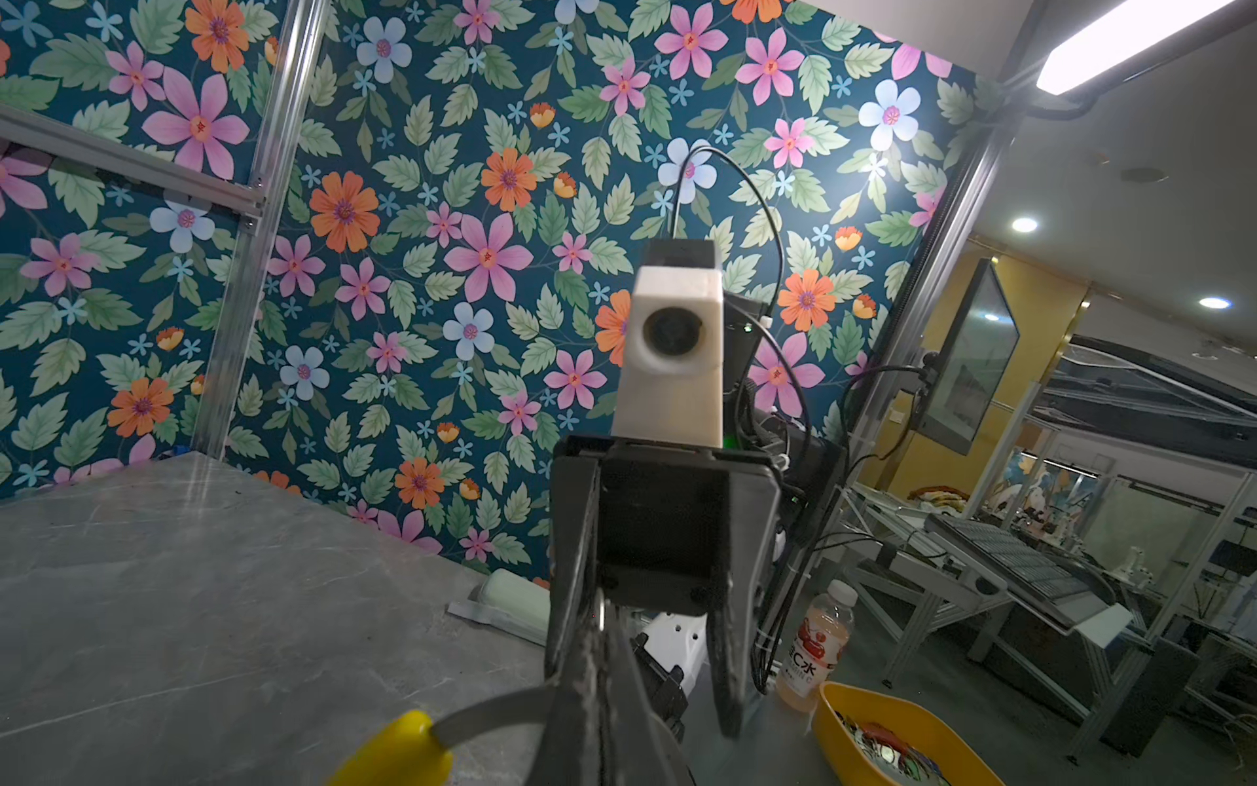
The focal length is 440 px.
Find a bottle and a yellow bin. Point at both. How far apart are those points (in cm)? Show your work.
Bottle: pixel (827, 626), depth ≈ 67.4 cm
Yellow bin: pixel (918, 727), depth ≈ 69.4 cm
Difference across the image ≈ 22.2 cm
Depth difference = 69.4 - 67.4 = 2.0 cm
Distance = √(difference across the image² + depth difference²) = √(22.2² + 2.0²) = 22.3 cm
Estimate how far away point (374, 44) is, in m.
0.678
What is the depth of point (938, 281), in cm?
65.0
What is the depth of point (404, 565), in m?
0.666
